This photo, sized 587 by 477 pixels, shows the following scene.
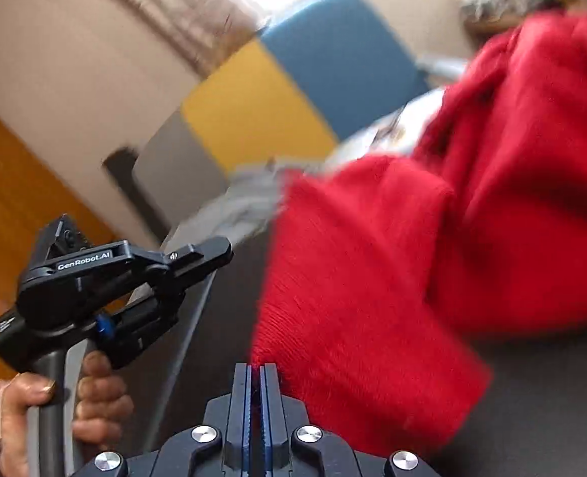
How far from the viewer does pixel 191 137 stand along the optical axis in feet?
3.446

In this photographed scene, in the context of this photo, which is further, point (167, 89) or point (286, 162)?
point (167, 89)

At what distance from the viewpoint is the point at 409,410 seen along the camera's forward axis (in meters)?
0.113

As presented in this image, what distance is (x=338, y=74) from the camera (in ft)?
2.837

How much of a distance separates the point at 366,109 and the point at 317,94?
15.5cm

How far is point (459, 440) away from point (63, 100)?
1800 millimetres

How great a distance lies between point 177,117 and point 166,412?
3.356ft

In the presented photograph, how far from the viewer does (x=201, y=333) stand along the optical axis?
438 mm

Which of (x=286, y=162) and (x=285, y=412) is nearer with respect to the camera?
(x=285, y=412)

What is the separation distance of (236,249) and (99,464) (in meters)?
0.553

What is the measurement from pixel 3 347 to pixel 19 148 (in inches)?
70.42

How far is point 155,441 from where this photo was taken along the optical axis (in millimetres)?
303

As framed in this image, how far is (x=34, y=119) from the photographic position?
117.0 cm

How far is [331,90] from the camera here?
89.1 centimetres

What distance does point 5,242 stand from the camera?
0.970 meters

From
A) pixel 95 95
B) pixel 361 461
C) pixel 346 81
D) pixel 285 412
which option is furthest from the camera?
pixel 95 95

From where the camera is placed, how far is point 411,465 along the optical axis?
61mm

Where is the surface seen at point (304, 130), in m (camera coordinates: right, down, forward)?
(0.043, -0.348, 0.961)

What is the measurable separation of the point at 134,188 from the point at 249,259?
1.017m

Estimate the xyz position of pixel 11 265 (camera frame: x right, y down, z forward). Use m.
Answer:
(-1.243, 0.058, 0.963)

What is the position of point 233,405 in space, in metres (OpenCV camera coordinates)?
(-0.019, 0.055, 0.092)

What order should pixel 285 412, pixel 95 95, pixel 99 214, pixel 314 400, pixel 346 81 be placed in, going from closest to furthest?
1. pixel 285 412
2. pixel 314 400
3. pixel 346 81
4. pixel 95 95
5. pixel 99 214
